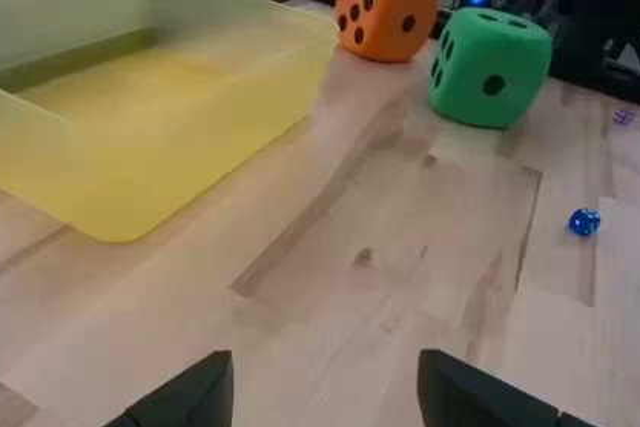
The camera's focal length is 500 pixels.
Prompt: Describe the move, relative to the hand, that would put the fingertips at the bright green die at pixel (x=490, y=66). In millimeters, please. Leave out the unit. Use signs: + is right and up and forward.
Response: (+156, +82, +343)

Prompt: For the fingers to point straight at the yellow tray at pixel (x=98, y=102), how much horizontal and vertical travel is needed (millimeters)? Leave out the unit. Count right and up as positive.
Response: (-148, +55)

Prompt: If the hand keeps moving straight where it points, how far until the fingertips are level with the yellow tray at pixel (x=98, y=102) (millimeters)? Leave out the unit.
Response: 288

